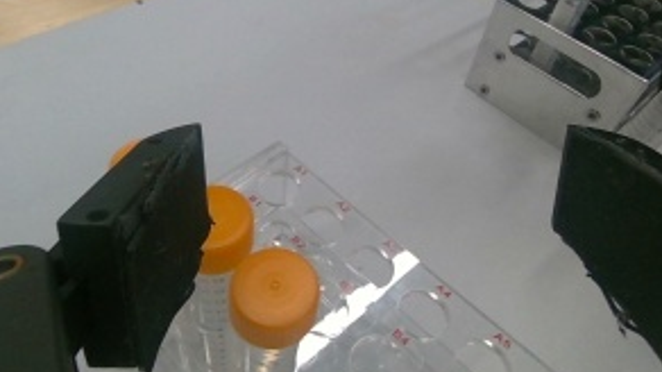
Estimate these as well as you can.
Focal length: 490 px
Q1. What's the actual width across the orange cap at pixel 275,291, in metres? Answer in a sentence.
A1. The true width of the orange cap at pixel 275,291 is 0.020 m.

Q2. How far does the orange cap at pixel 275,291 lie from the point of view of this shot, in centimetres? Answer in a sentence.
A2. The orange cap at pixel 275,291 sits 11.1 cm from the camera.

